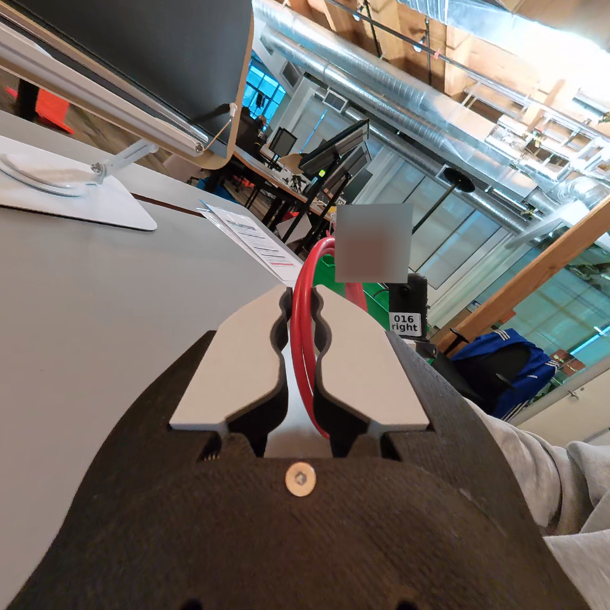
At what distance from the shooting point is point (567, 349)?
4788 millimetres

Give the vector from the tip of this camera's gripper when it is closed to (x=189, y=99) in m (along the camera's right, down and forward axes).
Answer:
(-0.136, -0.234, 0.159)

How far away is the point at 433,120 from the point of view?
426.1 centimetres

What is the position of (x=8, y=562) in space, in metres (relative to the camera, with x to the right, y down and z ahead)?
(-0.125, 0.109, 0.108)

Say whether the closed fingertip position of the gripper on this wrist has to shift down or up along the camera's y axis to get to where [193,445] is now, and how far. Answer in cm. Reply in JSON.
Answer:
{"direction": "down", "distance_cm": 4.2}

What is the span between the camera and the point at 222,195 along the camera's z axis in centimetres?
277.0

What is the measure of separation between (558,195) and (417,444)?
4.928m

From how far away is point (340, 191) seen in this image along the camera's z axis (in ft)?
4.790

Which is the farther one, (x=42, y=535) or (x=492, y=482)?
(x=42, y=535)

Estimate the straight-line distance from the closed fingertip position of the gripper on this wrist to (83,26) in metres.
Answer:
0.296

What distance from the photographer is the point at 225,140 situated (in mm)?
366

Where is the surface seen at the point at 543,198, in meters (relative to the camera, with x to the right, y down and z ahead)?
(3.807, -1.705, 4.081)

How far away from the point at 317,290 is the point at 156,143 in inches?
12.25

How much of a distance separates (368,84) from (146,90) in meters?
6.267

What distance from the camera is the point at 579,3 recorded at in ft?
5.507

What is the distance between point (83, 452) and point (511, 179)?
5799 mm

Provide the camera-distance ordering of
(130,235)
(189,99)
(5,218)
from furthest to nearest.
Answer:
(130,235) > (189,99) > (5,218)

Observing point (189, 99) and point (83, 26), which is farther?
point (189, 99)

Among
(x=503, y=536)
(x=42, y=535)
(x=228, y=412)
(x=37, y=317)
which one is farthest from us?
(x=37, y=317)

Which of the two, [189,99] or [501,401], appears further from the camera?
[501,401]

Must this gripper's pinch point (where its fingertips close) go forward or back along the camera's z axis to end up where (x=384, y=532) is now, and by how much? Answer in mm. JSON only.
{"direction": "back", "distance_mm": 101}

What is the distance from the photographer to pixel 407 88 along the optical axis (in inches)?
162.60

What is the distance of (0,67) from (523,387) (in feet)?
8.603

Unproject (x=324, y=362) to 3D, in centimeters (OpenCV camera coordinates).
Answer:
(0.6, 1.8, 8.1)

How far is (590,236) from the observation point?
2110mm

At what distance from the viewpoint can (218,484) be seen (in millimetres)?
49

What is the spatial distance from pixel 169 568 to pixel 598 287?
23.133ft
